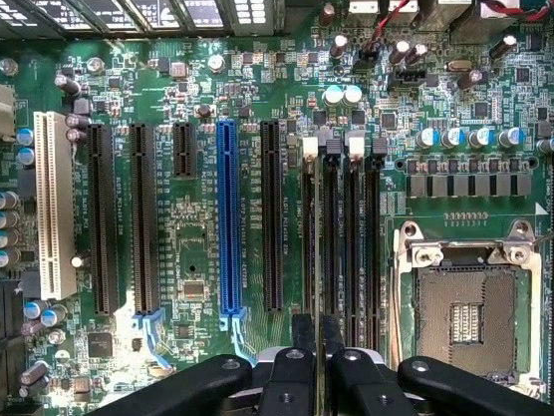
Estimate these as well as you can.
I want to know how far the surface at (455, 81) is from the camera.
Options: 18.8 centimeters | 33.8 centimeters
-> 18.8 centimeters
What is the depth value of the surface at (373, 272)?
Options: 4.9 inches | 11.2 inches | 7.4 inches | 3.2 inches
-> 7.4 inches
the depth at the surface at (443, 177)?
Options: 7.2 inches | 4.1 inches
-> 7.2 inches
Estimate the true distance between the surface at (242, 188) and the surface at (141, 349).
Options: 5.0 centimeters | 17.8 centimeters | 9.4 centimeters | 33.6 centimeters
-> 9.4 centimeters
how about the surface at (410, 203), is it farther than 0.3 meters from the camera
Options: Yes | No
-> No
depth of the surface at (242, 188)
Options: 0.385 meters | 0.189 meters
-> 0.189 meters
